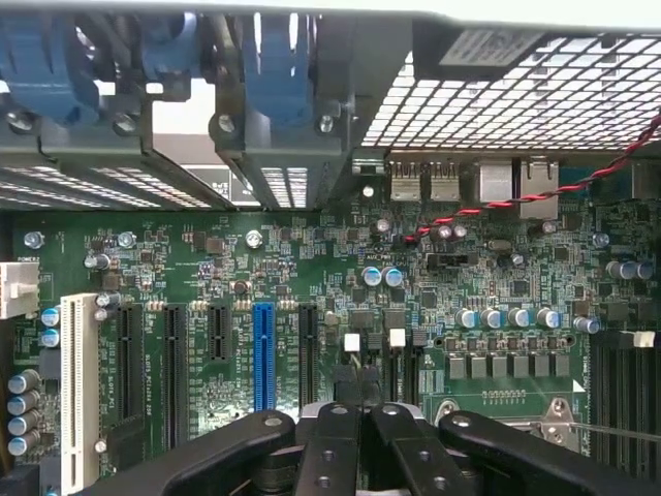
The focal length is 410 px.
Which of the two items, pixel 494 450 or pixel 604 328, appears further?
pixel 604 328

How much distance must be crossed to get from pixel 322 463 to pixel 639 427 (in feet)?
0.663

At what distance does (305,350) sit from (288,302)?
24 mm

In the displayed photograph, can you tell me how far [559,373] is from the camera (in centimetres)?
19.3

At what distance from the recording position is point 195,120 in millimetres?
81

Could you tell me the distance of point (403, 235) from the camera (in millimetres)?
196

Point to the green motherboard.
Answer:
(311, 269)

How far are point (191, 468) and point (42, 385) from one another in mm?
150

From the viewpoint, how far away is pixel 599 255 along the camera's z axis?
20.2 cm

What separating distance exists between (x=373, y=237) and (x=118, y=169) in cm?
12.0

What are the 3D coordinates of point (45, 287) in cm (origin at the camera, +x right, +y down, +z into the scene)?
(-13.1, 1.6, 18.5)

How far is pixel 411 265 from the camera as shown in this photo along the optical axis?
196 millimetres

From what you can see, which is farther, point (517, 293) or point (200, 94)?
point (517, 293)

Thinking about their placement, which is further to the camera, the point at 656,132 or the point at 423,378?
the point at 423,378

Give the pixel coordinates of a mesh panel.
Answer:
[516, 98]

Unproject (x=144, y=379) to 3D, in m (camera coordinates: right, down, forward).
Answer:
(-0.086, 0.059, 0.188)

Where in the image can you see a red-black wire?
(538,195)

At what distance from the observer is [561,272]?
201 millimetres

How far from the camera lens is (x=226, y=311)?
186 mm

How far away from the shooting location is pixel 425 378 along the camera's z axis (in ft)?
0.643
